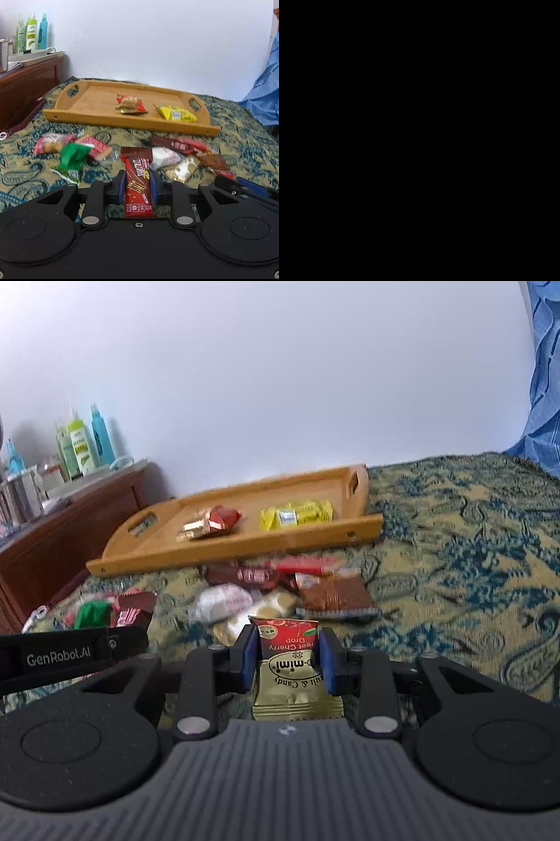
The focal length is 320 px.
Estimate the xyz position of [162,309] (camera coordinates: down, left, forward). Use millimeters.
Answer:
(-635, 307, 587)

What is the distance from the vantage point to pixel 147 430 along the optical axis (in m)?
0.762

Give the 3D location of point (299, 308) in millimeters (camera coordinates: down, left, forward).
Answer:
(-559, -39, 551)

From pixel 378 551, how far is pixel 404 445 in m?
0.490

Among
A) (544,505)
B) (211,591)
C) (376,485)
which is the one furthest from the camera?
(376,485)

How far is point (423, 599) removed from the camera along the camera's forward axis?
221 mm

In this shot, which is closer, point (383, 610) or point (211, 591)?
point (383, 610)

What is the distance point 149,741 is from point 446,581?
238mm

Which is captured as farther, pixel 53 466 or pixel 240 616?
pixel 53 466

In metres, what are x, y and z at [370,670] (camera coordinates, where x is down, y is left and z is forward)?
(0.030, -0.025, 0.083)

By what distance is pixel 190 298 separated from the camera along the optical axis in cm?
56.8

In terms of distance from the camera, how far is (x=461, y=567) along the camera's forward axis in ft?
0.781

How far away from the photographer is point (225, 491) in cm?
57.0

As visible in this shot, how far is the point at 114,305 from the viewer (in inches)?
23.09

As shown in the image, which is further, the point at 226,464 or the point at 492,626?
the point at 226,464

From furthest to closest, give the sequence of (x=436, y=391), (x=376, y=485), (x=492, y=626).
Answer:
(x=436, y=391) > (x=376, y=485) > (x=492, y=626)

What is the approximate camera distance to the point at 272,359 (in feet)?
2.048

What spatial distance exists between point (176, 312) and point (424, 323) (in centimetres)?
58.8

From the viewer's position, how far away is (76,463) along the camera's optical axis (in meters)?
0.749

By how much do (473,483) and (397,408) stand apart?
317mm

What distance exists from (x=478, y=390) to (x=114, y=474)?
858 mm

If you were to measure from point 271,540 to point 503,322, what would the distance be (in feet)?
2.496

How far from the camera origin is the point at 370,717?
0.060 metres
